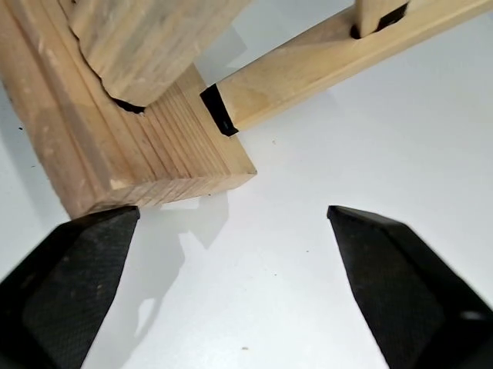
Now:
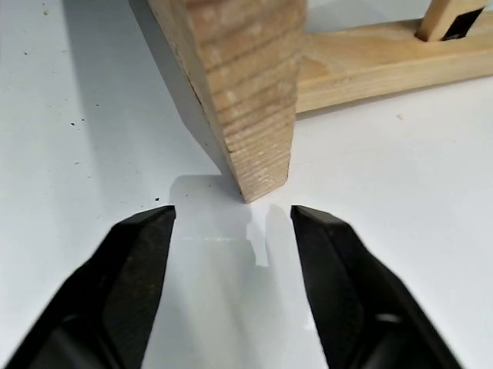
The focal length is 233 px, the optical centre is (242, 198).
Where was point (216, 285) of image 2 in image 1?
[166, 256]
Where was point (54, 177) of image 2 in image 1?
[21, 182]
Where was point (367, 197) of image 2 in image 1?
[257, 199]
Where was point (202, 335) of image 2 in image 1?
[159, 285]
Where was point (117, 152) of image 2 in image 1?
hidden
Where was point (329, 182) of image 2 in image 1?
[237, 189]
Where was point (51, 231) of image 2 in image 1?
[29, 227]
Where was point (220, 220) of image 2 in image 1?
[167, 214]
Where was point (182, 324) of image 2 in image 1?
[145, 280]
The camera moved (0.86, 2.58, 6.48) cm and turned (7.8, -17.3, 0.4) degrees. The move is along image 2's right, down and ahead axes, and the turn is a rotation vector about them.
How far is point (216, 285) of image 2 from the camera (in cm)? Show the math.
In image 1: (166, 256)
Lens distortion: small
Without the rotation = (166, 256) rotated by (-7.8, 17.3, -0.4) degrees = (238, 288)
Disparity in x = 238 - 216 = 22 px
Pixels from centre = 238 - 242 = -4 px
Depth = (focal length × move right - pixels from centre × move ahead) / disparity = (233 × 0.86 - (-4) × 6.48) / 22 = (200.38 - (-25.92)) / 22 = 226.3 / 22 = 10.3 cm
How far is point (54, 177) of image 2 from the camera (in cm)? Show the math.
In image 1: (21, 182)
Lens distortion: small
Without the rotation = (21, 182) rotated by (-7.8, 17.3, -0.4) degrees = (127, 215)
Disparity in x = 127 - 54 = 73 px
Pixels from centre = 127 - 242 = -115 px
Depth = (focal length × move right - pixels from centre × move ahead) / disparity = (233 × 0.86 - (-115) × 6.48) / 73 = (200.38 - (-745.2)) / 73 = 945.58 / 73 = 13.0 cm
